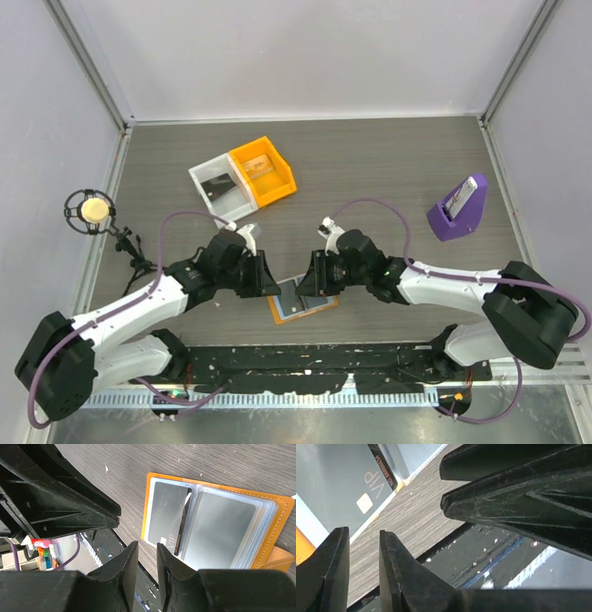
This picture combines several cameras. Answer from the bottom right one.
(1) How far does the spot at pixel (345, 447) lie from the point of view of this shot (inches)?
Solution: 7.4 inches
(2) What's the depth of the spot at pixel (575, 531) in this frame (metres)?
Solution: 0.179 metres
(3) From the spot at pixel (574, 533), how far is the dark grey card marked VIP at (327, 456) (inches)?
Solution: 4.9 inches
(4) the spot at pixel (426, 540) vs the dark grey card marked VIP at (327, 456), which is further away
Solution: the spot at pixel (426, 540)
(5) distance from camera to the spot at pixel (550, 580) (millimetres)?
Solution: 522 millimetres
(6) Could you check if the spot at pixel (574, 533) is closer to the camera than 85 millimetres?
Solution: no
